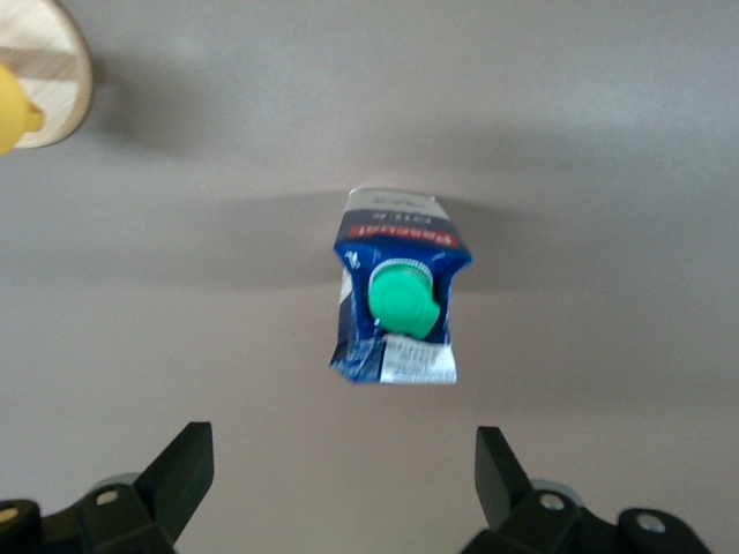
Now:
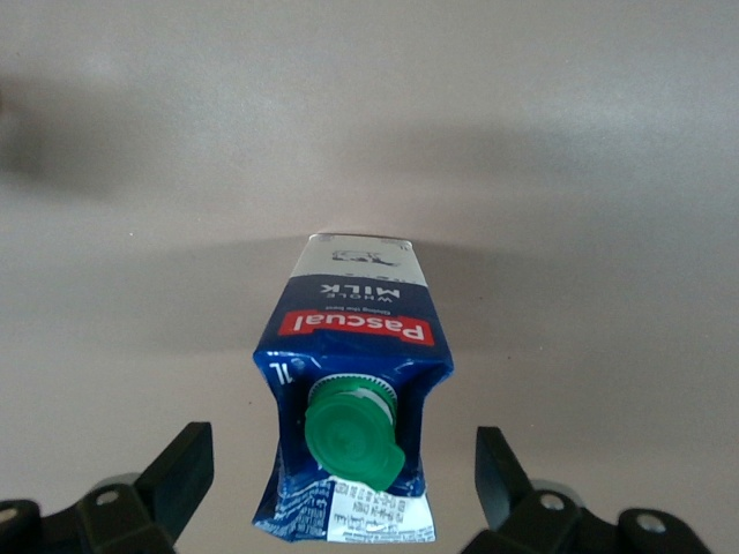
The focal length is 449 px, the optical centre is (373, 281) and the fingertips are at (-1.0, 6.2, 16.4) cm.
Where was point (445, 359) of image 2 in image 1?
[465, 254]
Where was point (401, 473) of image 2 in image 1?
[435, 326]
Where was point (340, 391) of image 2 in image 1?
[393, 271]
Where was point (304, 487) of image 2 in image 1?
[366, 341]
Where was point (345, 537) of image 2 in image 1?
[393, 378]
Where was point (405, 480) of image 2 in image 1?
[437, 335]
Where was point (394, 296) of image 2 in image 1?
[426, 222]
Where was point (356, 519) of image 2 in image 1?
[401, 365]
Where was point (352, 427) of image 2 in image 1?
[402, 294]
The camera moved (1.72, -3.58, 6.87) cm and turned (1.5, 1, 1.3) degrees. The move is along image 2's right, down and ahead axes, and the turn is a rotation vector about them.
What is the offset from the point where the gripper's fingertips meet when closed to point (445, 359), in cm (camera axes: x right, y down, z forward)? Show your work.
Match in image 1: (465, 254)
Lens distortion: small
With the camera's turn undone = (465, 254) rotated by (-1.5, -1, -1.3) degrees = (456, 264)
Shift in y = 264 - 359 = -95 px
Pixels from centre = 264 - 281 = -17 px
Depth = (focal length * move down - pixels from centre * move ahead) / shift = (449 * (-3.58) - (-17) * 6.87) / (-95) = (-1607.42 - (-116.79)) / (-95) = -1490.63 / (-95) = 15.7 cm
Right of the camera = (x - centre x) * depth / focal length = (445 - 373) * 15.7 / 449 = 2.5 cm
Down from the camera = (y - centre y) * depth / focal length = (359 - 281) * 15.7 / 449 = 2.7 cm
Offset = (right, down, depth) - fingertips = (2.5, 2.7, 15.7) - (-1.0, 6.2, 16.4) = (3.5, -3.5, -0.7) cm
Between the fingers? no
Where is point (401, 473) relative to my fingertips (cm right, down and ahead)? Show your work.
Match in image 1: (435, 326)
Lens distortion: small
With the camera's turn undone = (435, 326) rotated by (-1.5, -1, -1.3) degrees = (428, 336)
Shift in y = 336 - 473 = -137 px
Pixels from centre = 336 - 281 = 55 px
Depth = (focal length * move down - pixels from centre * move ahead) / shift = (449 * (-3.58) - 55 * 6.87) / (-137) = (-1607.42 - 377.85) / (-137) = -1985.27 / (-137) = 14.5 cm
Right of the camera = (x - centre x) * depth / focal length = (401 - 373) * 14.5 / 449 = 0.9 cm
Down from the camera = (y - centre y) * depth / focal length = (473 - 281) * 14.5 / 449 = 6.2 cm
Offset = (right, down, depth) - fingertips = (0.9, 6.2, 14.5) - (-1.0, 6.2, 16.4) = (1.9, 0.0, -1.9) cm
Between the fingers? yes
